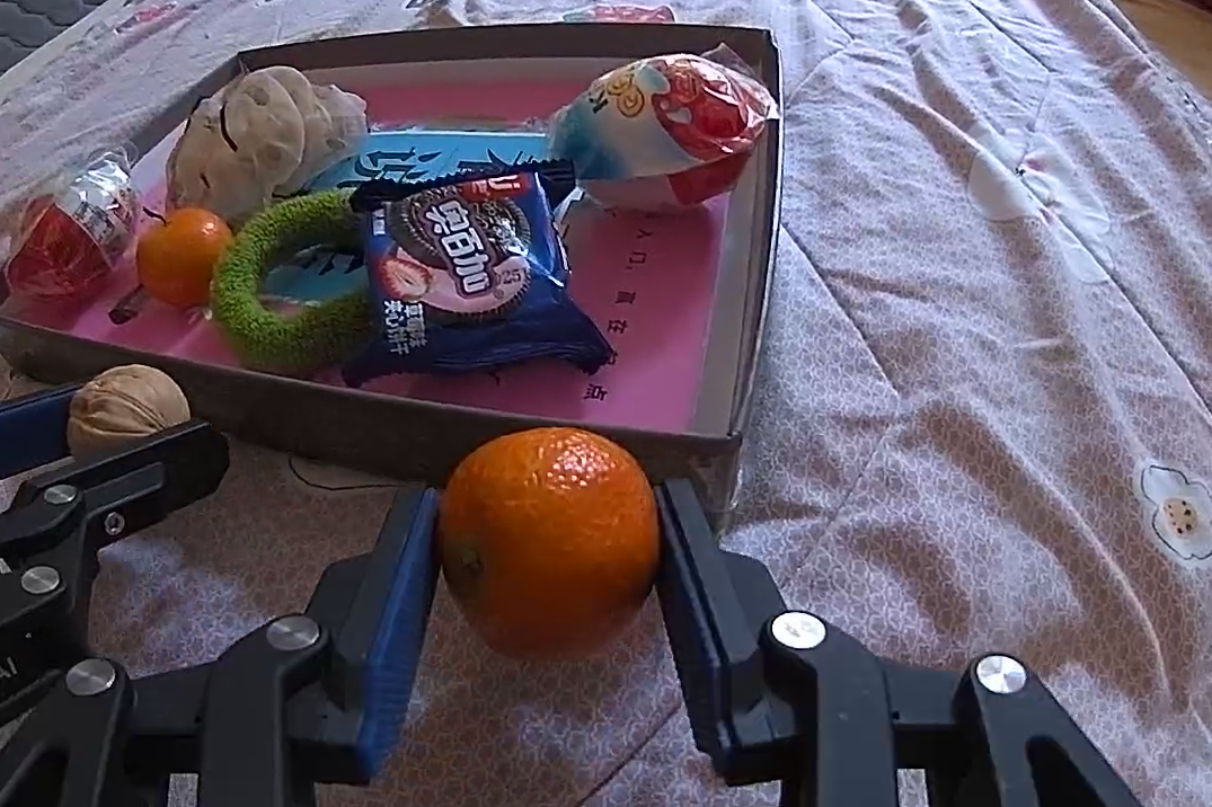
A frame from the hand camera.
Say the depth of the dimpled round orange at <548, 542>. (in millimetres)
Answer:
95 mm
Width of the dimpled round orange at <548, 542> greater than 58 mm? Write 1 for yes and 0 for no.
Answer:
0
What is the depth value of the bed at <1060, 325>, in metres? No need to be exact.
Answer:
0.17 m
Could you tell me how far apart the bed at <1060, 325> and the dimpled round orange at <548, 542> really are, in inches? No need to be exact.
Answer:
7 in
